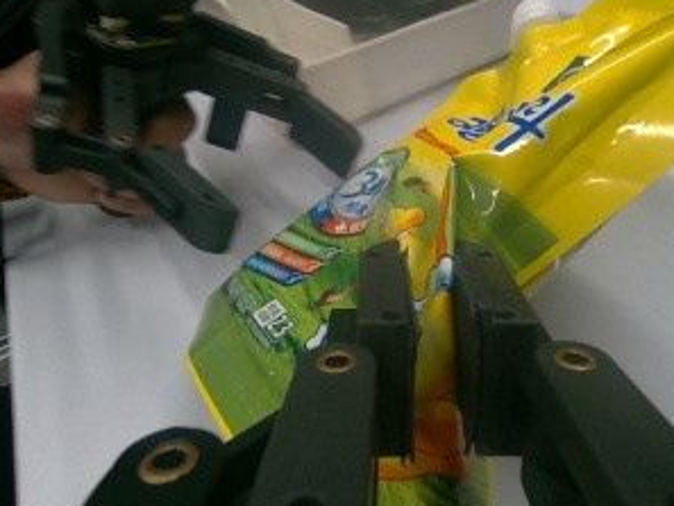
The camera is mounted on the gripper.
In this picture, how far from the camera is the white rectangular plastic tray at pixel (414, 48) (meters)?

Measured from the camera, the white rectangular plastic tray at pixel (414, 48) is 0.309 meters away.

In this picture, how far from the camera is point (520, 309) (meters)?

Measured from the camera, point (520, 309) is 0.074 meters away.

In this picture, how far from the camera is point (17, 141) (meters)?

Measured from the camera, point (17, 141) is 0.225 meters away.

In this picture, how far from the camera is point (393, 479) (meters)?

Measured from the camera, point (393, 479) is 0.086 meters away.

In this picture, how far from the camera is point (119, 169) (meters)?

Measured from the camera, point (119, 169) is 0.200 meters away.

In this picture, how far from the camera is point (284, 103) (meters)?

Measured from the camera, point (284, 103) is 0.245 meters away.

